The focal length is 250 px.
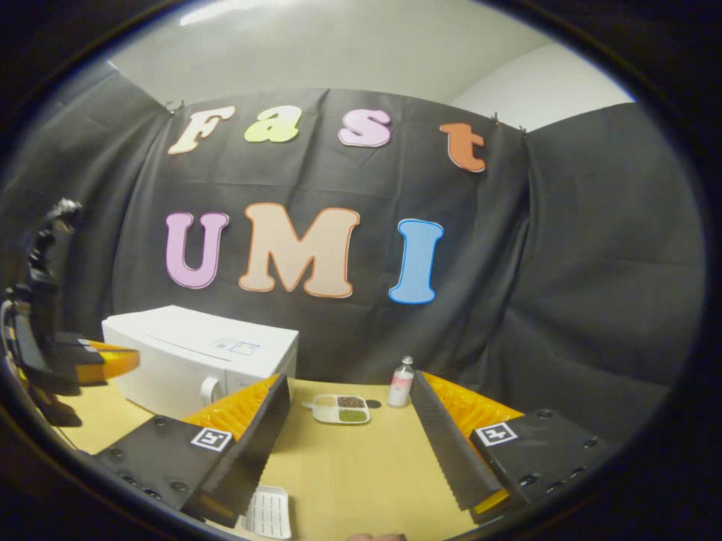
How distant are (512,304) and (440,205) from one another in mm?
491

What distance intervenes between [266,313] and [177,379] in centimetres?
42.7

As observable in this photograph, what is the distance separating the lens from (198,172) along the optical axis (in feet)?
2.29

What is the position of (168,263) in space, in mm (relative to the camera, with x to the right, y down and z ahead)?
(-718, -35, 680)

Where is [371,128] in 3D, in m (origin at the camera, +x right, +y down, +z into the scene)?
(0.047, -0.624, 0.778)

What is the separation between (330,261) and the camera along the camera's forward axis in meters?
0.75

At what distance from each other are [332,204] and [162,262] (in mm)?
695

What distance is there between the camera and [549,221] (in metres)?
0.65

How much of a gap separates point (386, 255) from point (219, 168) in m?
0.72

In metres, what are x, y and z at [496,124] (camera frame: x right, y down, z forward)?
(0.682, -0.818, 0.819)

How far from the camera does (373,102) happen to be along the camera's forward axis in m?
0.79

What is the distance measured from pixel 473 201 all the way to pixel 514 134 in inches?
22.17

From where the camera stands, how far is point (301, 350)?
2.408 feet

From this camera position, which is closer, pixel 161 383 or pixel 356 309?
pixel 161 383

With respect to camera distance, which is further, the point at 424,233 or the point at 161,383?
the point at 424,233

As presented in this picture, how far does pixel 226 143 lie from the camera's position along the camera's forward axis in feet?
2.34

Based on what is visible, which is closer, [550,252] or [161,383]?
[161,383]

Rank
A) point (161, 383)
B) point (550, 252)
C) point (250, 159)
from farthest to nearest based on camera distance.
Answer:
point (250, 159) → point (550, 252) → point (161, 383)

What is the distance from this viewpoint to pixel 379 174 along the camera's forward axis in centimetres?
76.9

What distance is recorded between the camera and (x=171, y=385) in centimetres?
30.6

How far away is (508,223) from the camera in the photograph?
0.76 m

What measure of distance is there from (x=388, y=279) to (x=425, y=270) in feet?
0.43

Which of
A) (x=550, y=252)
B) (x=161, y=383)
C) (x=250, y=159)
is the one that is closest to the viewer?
(x=161, y=383)
